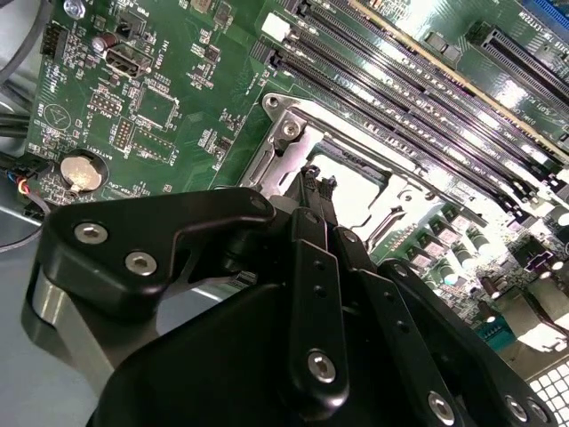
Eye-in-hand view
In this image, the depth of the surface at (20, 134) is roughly 7 in.
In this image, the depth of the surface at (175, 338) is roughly 3 in.
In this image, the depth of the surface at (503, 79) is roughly 6 in.
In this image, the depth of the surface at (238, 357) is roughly 3 in.
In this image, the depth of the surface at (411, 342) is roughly 3 in.
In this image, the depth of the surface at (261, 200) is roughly 5 in.
